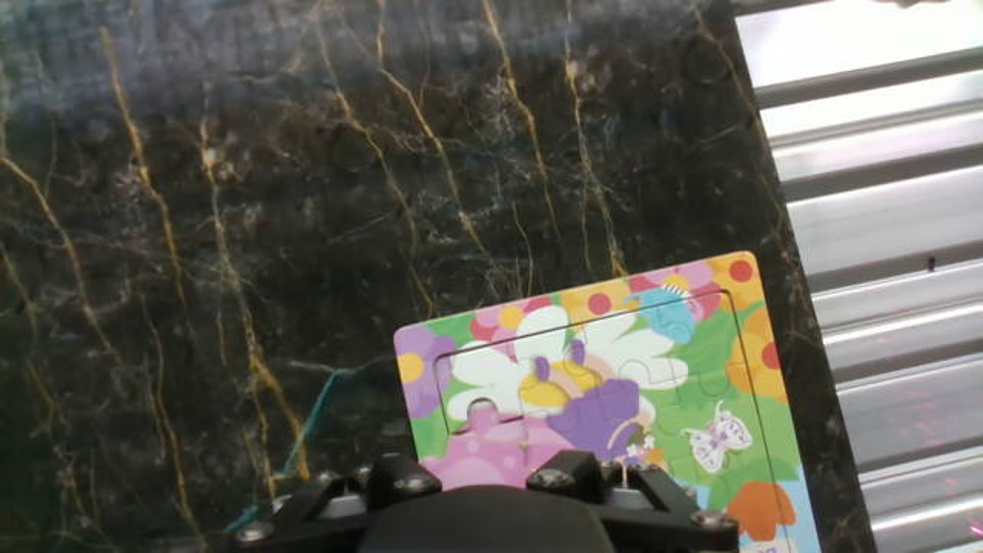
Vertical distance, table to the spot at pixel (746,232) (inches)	0
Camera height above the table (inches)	11
